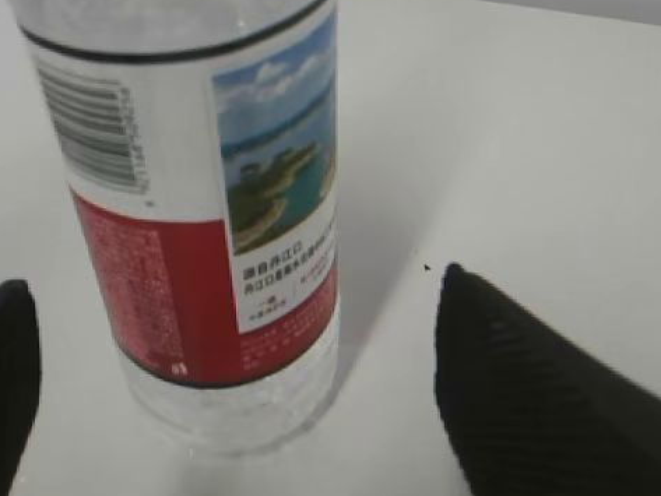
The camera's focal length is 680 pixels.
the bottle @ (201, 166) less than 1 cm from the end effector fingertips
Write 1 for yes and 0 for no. 0
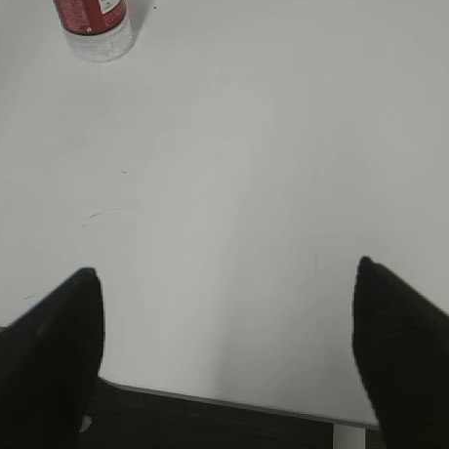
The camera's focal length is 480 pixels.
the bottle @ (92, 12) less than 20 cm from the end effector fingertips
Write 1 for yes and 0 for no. 0
